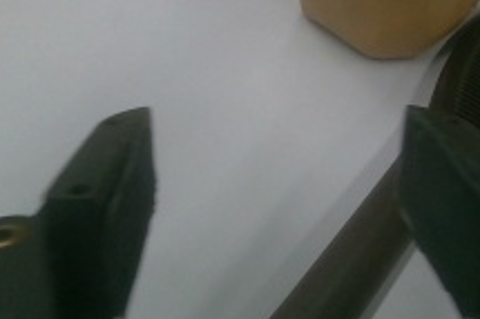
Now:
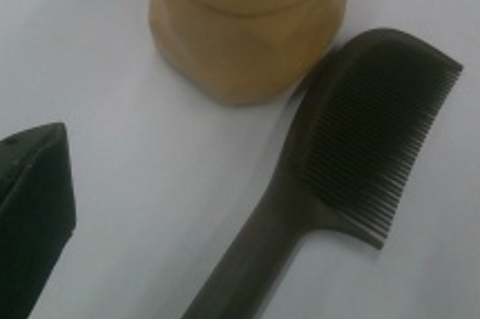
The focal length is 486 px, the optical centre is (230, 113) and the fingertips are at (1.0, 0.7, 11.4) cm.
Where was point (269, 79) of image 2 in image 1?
[419, 24]
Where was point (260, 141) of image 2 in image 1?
[405, 95]
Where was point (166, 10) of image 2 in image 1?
out of view
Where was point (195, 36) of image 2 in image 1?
out of view
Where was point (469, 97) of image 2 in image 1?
out of view
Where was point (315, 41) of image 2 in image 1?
out of view
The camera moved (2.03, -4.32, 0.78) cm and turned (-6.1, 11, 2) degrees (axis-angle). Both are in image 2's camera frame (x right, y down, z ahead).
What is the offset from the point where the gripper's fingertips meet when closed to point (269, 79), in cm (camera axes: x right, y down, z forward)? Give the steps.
Same point in image 1: (419, 24)
Lens distortion: small
With the camera's turn undone = (419, 24) rotated by (6.1, -11, -2) degrees = (317, -29)
Parallax in y = -29 − 79 = -108 px
Pixels from centre = -29 − 113 = -142 px
Depth = (focal length × move down − pixels from centre × move ahead) ÷ parallax = (486 × (-4.32) − (-142) × 0.78) ÷ (-108) = (-2099.52 − (-110.76)) ÷ (-108) = -1988.76 ÷ (-108) = 18.4 cm
Right of the camera = (x − centre x) × depth ÷ focal length = (269 − 230) × 18.4 ÷ 486 = 1.5 cm
Down from the camera = (y − centre y) × depth ÷ focal length = (79 − 113) × 18.4 ÷ 486 = -1.3 cm
From the fingertips = (right, down, depth) − fingertips = (1.5, -1.3, 18.4) − (1.0, 0.7, 11.4) = (0.5, -2.0, 7.0) cm
If I closed now, would that point be between the fingertips? no
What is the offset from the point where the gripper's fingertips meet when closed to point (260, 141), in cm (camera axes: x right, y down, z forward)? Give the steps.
Same point in image 1: (405, 95)
Lens distortion: small
With the camera's turn undone = (405, 95) rotated by (6.1, -11, -2) degrees = (305, 40)
Parallax in y = 40 − 141 = -101 px
Pixels from centre = 40 − 113 = -73 px
Depth = (focal length × move down − pixels from centre × move ahead) ÷ parallax = (486 × (-4.32) − (-73) × 0.78) ÷ (-101) = (-2099.52 − (-56.94)) ÷ (-101) = -2042.58 ÷ (-101) = 20.2 cm
Right of the camera = (x − centre x) × depth ÷ focal length = (260 − 230) × 20.2 ÷ 486 = 1.2 cm
Down from the camera = (y − centre y) × depth ÷ focal length = (141 − 113) × 20.2 ÷ 486 = 1.2 cm
From the fingertips = (right, down, depth) − fingertips = (1.2, 1.2, 20.2) − (1.0, 0.7, 11.4) = (0.2, 0.5, 8.8) cm
If I closed now, would that point be between the fingertips? no
